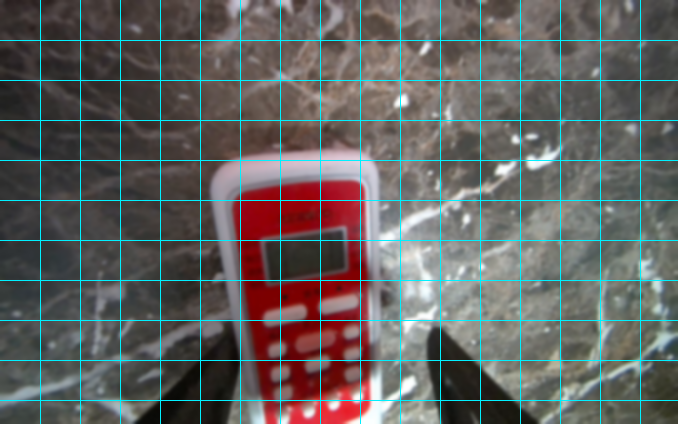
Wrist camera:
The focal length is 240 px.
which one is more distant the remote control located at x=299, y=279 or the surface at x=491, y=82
The surface at x=491, y=82.

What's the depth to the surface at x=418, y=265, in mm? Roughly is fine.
111 millimeters.

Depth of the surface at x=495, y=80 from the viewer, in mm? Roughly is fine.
100 millimeters.

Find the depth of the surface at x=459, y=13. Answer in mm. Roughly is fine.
91 millimeters.

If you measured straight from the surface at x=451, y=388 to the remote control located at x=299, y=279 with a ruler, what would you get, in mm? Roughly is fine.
61 millimeters.

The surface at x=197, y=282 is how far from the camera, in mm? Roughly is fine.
89 millimeters.

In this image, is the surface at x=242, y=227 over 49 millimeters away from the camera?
Yes.

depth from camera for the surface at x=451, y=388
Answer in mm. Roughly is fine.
79 millimeters.

